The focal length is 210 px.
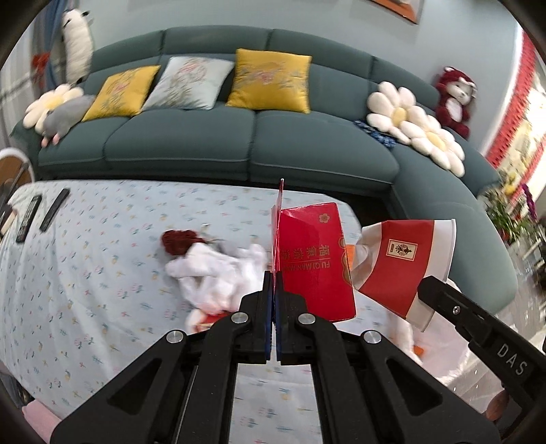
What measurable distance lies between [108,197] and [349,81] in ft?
4.648

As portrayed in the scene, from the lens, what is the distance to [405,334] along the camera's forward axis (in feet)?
0.857

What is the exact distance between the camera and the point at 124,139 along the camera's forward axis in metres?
0.711

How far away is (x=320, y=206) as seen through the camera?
0.160 metres

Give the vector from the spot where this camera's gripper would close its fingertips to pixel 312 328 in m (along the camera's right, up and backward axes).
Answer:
(0.015, -0.006, 0.059)

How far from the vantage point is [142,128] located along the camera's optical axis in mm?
754

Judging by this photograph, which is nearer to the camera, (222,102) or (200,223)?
(200,223)

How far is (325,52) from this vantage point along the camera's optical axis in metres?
0.988

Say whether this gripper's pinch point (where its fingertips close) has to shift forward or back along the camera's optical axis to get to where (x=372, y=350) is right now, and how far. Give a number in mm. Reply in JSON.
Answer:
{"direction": "back", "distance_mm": 73}

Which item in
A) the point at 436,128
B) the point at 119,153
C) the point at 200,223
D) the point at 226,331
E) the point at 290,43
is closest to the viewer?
the point at 226,331

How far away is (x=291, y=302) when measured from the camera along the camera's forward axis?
9.2 cm

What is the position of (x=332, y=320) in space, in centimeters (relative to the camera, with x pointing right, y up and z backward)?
(3.9, -6.4, -12.3)

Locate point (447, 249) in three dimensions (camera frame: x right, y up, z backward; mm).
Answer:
(128, -20, -115)

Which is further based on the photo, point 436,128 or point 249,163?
point 436,128

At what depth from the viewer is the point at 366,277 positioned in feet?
0.520

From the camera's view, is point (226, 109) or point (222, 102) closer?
point (226, 109)

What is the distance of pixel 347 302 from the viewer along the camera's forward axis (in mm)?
126

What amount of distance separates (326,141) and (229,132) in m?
0.408

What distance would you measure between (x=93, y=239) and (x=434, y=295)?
1.728ft

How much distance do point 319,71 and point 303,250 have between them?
133.2cm

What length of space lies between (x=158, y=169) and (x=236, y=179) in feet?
1.136

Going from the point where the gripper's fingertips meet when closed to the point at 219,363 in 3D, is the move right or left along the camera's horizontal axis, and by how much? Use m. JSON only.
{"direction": "left", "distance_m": 0.017}

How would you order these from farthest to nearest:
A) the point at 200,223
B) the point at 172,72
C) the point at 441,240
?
the point at 172,72, the point at 200,223, the point at 441,240

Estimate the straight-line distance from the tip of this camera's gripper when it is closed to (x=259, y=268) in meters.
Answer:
0.187

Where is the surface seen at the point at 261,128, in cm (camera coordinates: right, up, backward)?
(-5.2, 40.9, -85.5)

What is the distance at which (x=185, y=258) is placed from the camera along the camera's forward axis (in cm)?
28.5

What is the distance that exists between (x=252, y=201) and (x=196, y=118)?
0.637 meters
